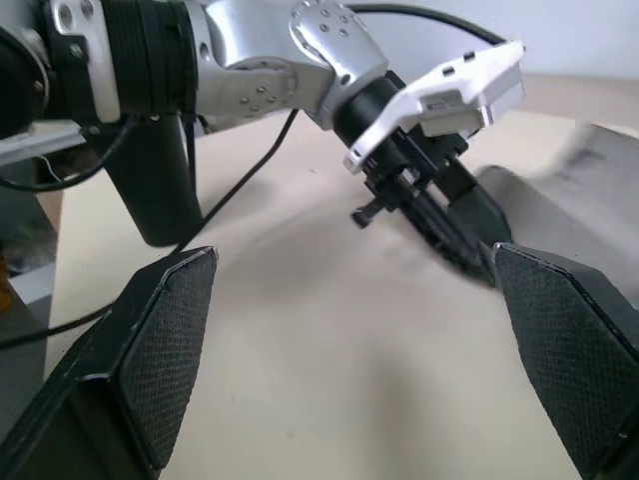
From where the camera stands, is the surface at column 141, row 248 or the surface at column 147, row 18 closer?
A) the surface at column 147, row 18
B) the surface at column 141, row 248

A

Tell me the distance between the camera and the surface at column 182, row 136.
A) 35.0 centimeters
B) 8.7 centimeters
C) 70.1 centimeters
D) 17.5 centimeters

A

Straight-line distance, the surface at column 162, row 311 to the surface at column 141, row 248?
A) 20.5 centimeters
B) 34.0 centimeters

B

